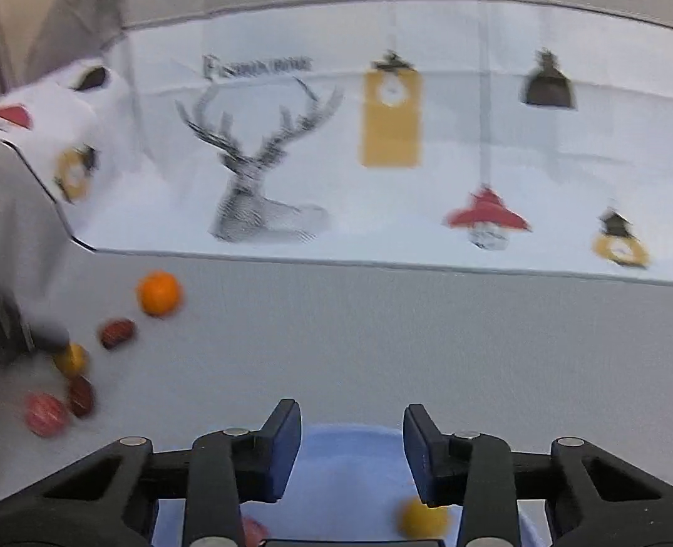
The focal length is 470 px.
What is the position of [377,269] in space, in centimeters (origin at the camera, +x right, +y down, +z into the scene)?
(3.6, -0.3, 40.6)

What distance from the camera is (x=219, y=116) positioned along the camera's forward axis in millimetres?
517

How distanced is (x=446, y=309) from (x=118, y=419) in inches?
10.21

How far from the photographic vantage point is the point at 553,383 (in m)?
0.29

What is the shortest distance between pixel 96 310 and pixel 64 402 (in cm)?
10.9

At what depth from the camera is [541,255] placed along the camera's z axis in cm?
39.8

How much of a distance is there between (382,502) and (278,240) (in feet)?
0.92

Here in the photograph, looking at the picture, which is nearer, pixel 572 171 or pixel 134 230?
pixel 572 171

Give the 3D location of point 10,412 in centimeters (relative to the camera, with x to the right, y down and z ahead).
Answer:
(-26.0, 10.5, 29.5)

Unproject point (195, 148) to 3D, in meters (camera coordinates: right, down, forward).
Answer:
(-0.167, -0.149, 0.528)

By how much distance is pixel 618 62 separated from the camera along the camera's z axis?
40.3 centimetres

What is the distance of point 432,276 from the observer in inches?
15.47

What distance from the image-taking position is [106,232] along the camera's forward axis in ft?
1.58

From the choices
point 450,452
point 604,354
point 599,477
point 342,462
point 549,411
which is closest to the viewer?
point 599,477

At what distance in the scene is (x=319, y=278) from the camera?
0.40 metres

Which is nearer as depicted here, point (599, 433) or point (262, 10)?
point (599, 433)

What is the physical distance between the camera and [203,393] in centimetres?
31.0

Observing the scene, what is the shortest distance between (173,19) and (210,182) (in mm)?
214

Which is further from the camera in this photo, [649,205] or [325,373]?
[649,205]

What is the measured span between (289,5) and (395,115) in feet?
0.59

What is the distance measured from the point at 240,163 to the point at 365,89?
0.16 m

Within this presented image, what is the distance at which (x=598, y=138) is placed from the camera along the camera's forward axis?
0.42 m

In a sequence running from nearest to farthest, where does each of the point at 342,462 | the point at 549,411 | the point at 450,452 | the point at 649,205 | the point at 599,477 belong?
the point at 599,477 < the point at 450,452 < the point at 342,462 < the point at 549,411 < the point at 649,205
